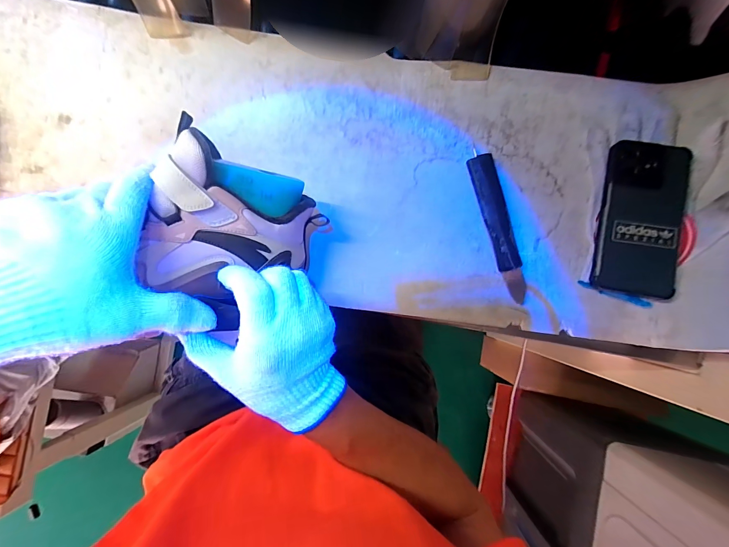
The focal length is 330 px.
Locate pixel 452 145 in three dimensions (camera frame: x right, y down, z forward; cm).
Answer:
(10.1, -14.8, 37.9)

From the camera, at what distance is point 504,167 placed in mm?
377

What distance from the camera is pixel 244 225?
28.4 centimetres

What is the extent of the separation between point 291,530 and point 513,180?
1.348ft

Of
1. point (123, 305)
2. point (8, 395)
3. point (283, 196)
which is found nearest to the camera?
point (123, 305)

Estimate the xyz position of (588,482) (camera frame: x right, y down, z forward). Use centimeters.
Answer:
(44.1, 41.0, 64.5)

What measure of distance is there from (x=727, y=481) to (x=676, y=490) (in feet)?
0.73

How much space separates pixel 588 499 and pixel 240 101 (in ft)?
2.93

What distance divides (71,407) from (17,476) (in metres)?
0.21

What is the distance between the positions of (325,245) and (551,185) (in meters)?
0.27

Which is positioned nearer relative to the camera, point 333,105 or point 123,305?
point 123,305

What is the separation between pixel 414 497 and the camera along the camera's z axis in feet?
1.09

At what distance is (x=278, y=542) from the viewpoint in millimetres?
263

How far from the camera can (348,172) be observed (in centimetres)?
37.7

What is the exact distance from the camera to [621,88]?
374mm

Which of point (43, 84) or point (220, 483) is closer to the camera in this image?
point (220, 483)

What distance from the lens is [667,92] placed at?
0.38m

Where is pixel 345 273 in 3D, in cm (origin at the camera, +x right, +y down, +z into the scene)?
(-2.2, 0.0, 37.2)

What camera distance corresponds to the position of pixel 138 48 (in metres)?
0.39

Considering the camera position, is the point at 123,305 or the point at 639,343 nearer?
the point at 123,305

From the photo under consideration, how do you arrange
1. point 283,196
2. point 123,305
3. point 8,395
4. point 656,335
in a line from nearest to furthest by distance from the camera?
1. point 123,305
2. point 283,196
3. point 656,335
4. point 8,395

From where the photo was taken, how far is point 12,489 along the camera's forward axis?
1.933ft

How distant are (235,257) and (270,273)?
44 mm
